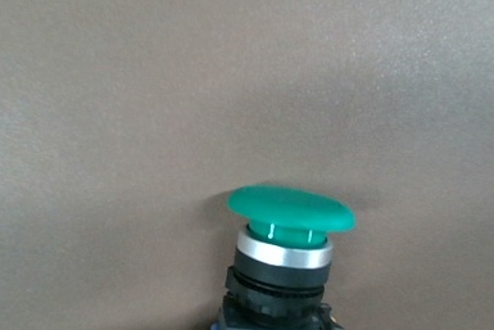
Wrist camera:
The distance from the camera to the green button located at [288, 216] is 141 millimeters.
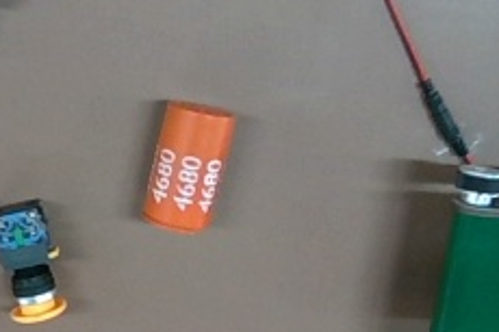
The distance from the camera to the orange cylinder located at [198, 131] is 529 millimeters.
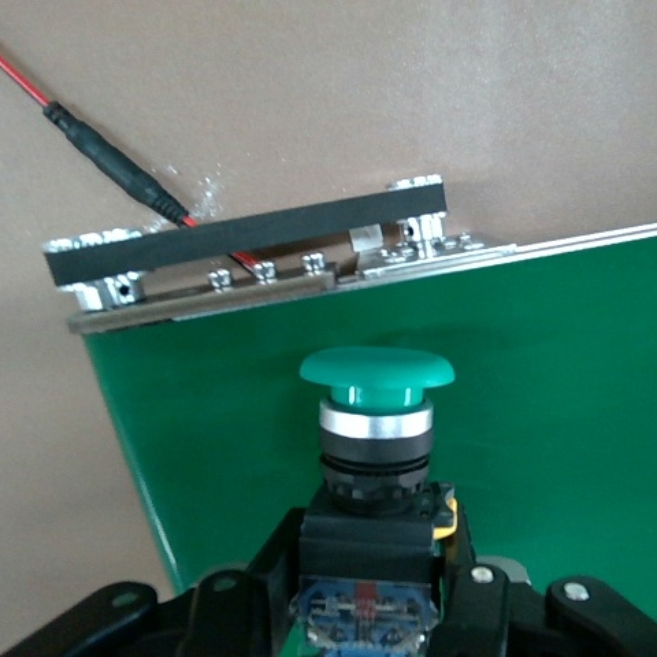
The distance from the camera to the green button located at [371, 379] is 130 millimeters.
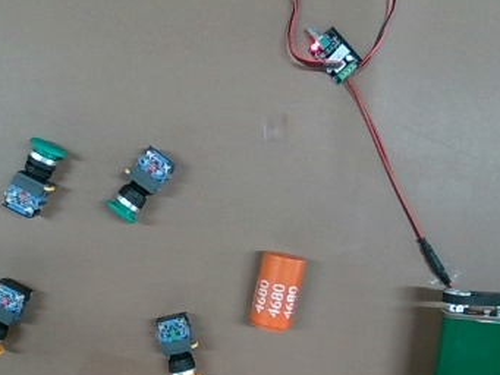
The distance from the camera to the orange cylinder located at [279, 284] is 591 millimeters.
